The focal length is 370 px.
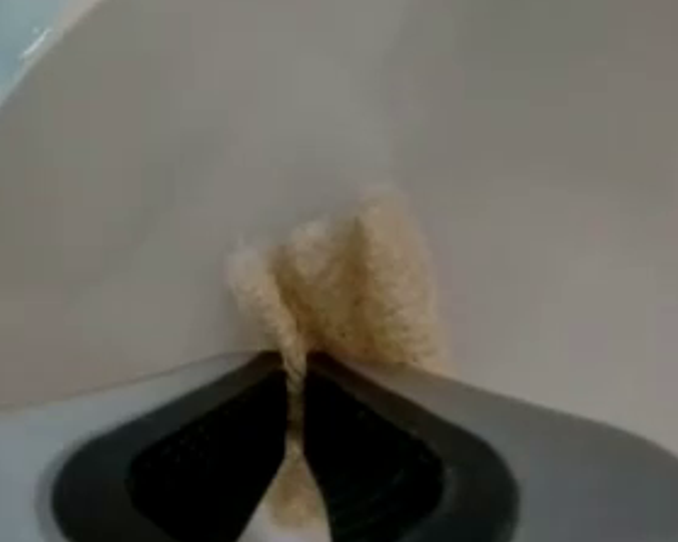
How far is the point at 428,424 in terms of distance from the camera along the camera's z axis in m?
0.08

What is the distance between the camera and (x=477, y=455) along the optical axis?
6.5 centimetres

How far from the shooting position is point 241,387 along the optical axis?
9.4cm

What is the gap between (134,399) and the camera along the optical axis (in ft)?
0.25

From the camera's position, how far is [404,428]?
0.248 feet

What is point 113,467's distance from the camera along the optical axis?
0.179ft

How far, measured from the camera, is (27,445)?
0.172 feet

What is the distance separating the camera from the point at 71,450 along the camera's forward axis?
0.06 metres
